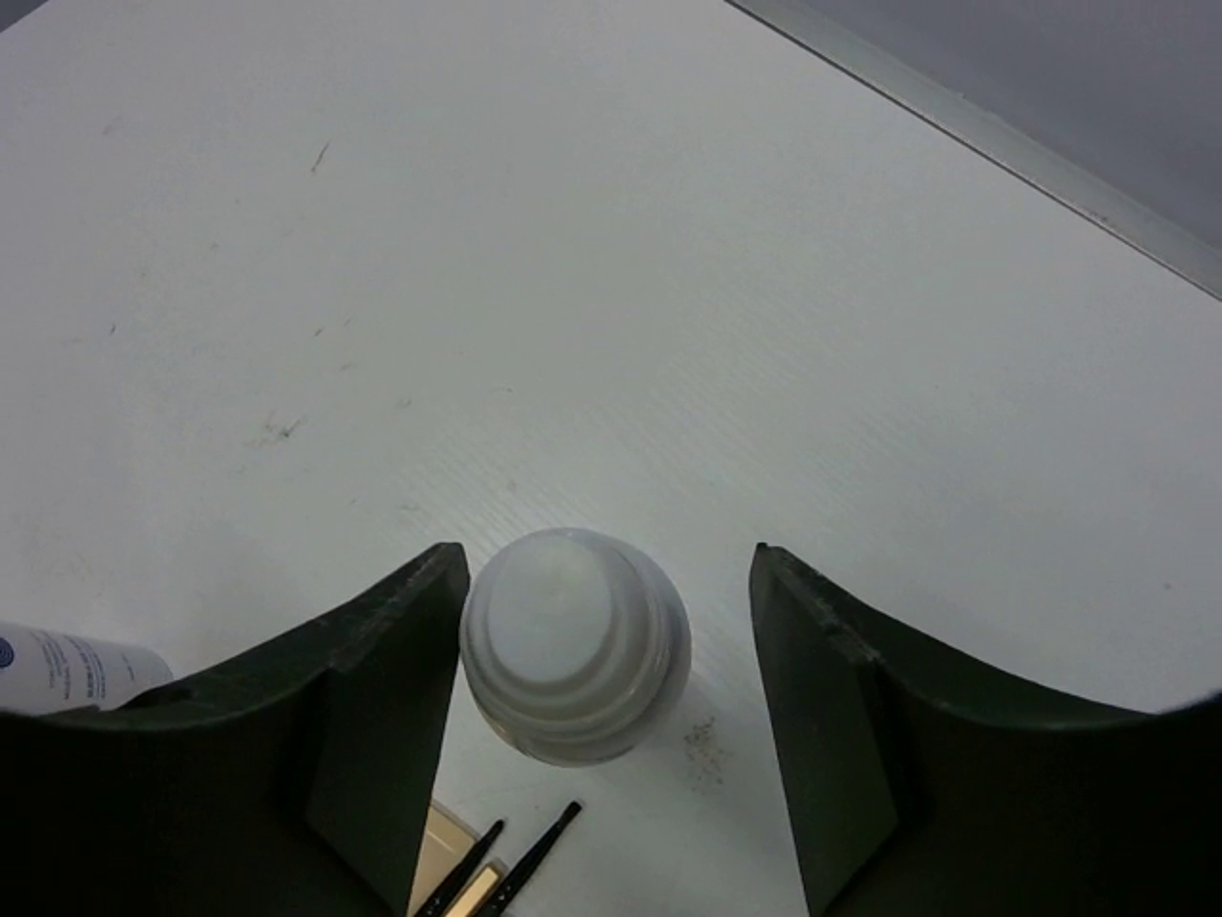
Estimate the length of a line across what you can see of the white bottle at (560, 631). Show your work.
Actual span ≈ 3.7 cm
Opposite edges: (490, 561), (652, 723)
Span in the image = sqrt((652 - 490)^2 + (723 - 561)^2) = 229 px
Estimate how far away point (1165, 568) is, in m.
0.254
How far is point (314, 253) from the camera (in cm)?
32.0
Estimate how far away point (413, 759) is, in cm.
11.6
